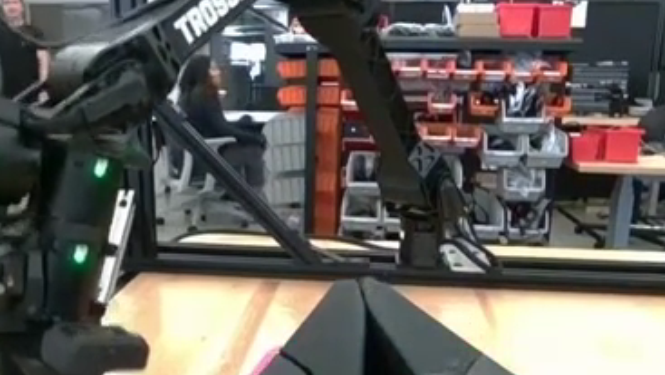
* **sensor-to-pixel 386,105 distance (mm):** 630
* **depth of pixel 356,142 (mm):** 2469
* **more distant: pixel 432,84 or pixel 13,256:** pixel 432,84
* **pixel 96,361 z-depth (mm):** 329
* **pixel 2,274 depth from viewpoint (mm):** 324
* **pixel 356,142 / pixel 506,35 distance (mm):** 710
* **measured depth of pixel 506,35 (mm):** 2141
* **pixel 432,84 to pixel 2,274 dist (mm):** 1976
